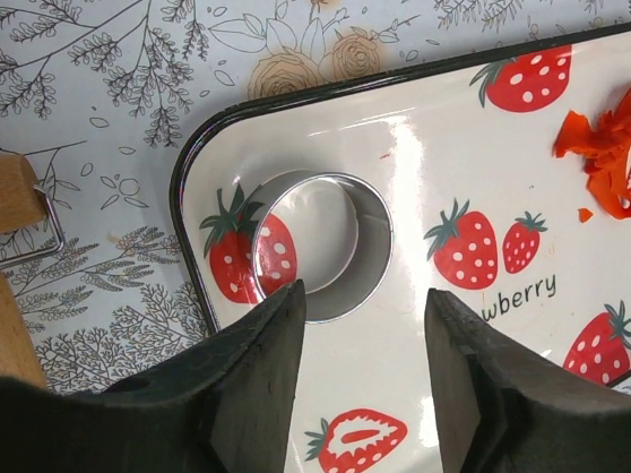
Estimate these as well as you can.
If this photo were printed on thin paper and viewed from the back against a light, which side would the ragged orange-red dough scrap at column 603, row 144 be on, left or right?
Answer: left
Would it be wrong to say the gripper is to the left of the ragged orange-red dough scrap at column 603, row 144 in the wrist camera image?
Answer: no
